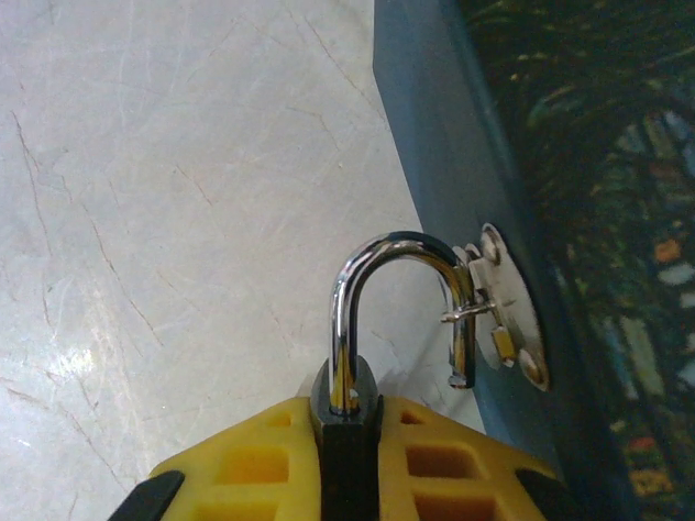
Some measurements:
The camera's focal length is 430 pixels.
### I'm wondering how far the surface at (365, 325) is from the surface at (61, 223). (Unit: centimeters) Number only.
9.7

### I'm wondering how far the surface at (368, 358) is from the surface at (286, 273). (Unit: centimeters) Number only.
3.4

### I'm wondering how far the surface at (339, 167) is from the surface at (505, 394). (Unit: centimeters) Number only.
7.6

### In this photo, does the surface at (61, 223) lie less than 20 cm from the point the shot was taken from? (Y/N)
Y.

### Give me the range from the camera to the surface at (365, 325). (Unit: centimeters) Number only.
12.1

